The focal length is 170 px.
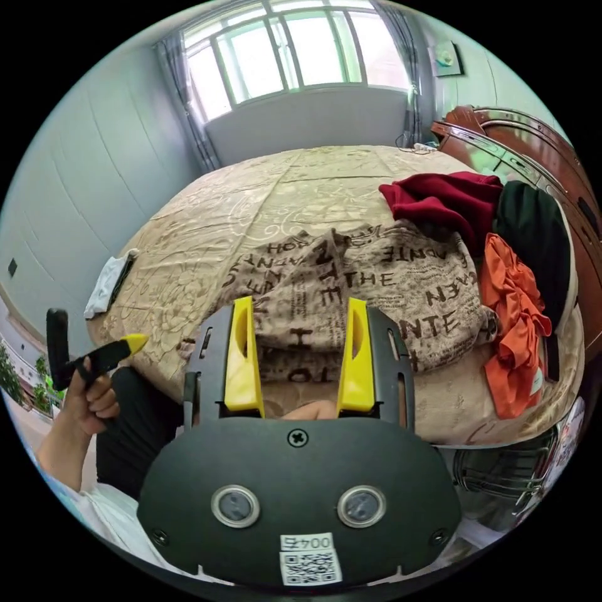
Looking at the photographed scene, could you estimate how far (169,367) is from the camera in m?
0.36

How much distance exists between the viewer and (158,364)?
1.212ft

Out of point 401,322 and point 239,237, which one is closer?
point 401,322

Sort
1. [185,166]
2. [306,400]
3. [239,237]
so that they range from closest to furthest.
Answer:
[306,400] → [239,237] → [185,166]

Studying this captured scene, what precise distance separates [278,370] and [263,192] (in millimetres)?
885

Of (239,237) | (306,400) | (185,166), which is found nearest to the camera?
(306,400)

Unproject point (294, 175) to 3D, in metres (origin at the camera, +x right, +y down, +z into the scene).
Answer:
(-0.042, -0.786, 0.880)

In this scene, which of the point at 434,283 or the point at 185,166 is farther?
the point at 185,166

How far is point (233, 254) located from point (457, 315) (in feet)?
2.03

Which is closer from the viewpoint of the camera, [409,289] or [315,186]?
[409,289]

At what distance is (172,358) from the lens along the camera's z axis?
369 mm

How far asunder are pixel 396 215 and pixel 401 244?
103 mm

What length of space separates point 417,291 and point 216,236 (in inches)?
28.57

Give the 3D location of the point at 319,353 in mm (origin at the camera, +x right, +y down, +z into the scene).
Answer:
(31, 81, 288)

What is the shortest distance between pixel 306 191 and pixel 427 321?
749 millimetres

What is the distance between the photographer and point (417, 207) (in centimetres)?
36.9

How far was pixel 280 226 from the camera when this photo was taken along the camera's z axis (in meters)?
0.58

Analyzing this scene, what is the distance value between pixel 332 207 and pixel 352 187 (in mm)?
219

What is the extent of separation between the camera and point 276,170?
1006 mm

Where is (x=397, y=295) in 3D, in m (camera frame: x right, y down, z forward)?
(0.196, -0.021, 0.324)

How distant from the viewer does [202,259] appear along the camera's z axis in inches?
22.31

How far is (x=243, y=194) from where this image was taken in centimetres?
84.6

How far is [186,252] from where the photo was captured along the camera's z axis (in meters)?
0.64
